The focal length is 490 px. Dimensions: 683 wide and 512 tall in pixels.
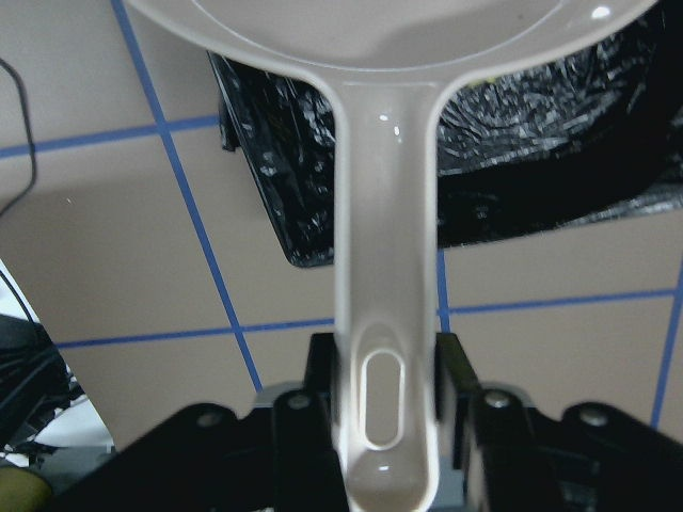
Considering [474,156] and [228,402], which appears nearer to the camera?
[474,156]

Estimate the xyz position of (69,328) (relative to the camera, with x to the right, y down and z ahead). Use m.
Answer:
(-0.325, 0.086, 0.580)

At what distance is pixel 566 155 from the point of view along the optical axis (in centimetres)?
40.7

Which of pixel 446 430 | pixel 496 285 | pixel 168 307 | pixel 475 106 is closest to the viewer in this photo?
pixel 446 430

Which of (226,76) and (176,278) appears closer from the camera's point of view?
(226,76)

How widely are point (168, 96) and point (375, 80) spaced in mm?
341

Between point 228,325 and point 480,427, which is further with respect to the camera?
point 228,325

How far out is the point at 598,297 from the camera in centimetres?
51.4

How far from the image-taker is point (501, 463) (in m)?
0.086

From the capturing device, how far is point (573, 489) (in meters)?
0.101

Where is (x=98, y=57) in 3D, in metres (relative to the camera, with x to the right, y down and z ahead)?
(-0.214, -0.172, 0.426)

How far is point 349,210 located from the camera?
0.152m

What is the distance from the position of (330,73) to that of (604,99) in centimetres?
31.7

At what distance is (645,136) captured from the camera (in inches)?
15.25

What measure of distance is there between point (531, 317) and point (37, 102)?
0.530 meters

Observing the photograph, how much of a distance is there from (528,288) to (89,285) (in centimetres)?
47.6

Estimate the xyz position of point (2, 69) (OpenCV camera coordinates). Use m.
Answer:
(-0.306, -0.165, 0.437)

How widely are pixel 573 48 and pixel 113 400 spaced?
653 millimetres

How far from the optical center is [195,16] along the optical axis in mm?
156

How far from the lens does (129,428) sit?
0.655m

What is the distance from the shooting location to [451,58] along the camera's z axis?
0.534 feet

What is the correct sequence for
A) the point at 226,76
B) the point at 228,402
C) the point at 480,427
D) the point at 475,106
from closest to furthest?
the point at 480,427 < the point at 226,76 < the point at 475,106 < the point at 228,402

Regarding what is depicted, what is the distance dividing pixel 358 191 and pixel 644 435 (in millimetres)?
95
